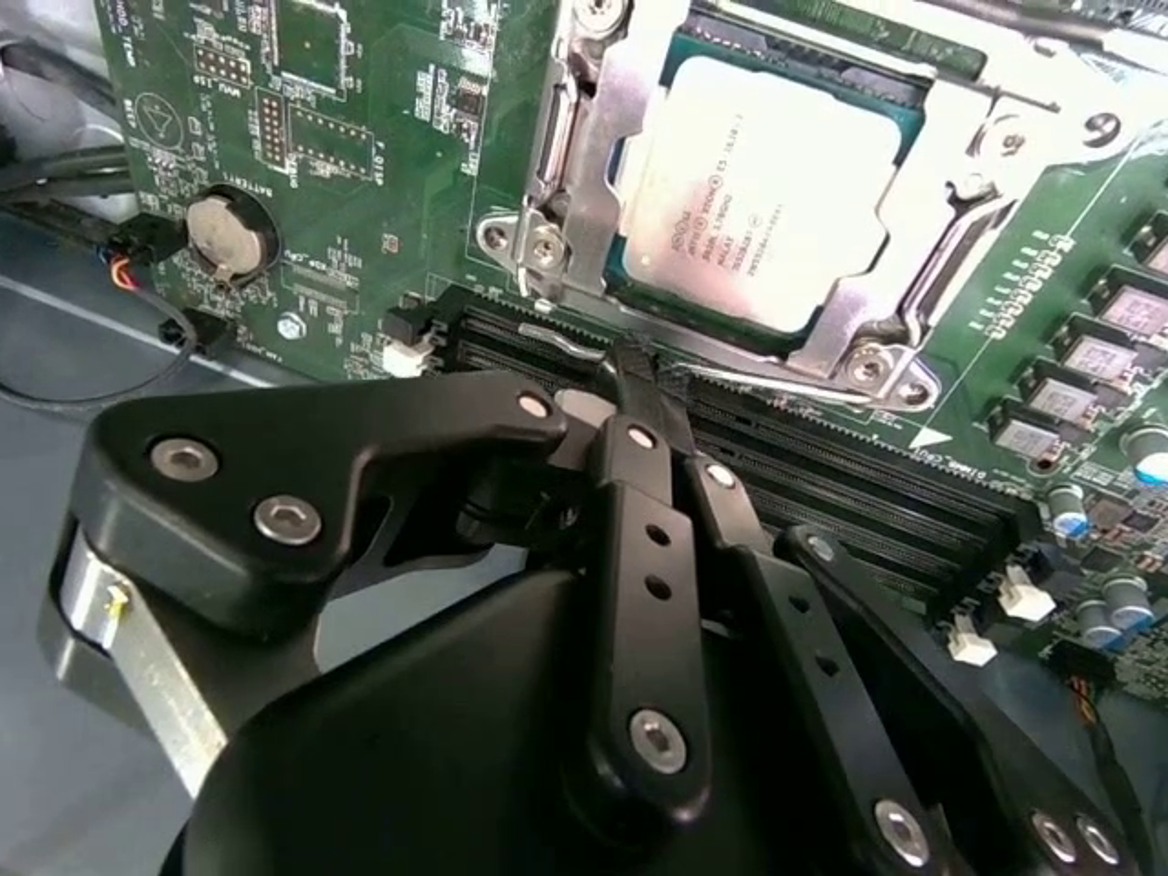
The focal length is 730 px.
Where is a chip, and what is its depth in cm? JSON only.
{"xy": [763, 181], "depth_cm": 12.5}
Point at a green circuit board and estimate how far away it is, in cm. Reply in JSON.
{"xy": [375, 119], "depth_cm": 14.9}
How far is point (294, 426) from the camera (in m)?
0.083
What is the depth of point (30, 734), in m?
0.128
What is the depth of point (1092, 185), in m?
0.117
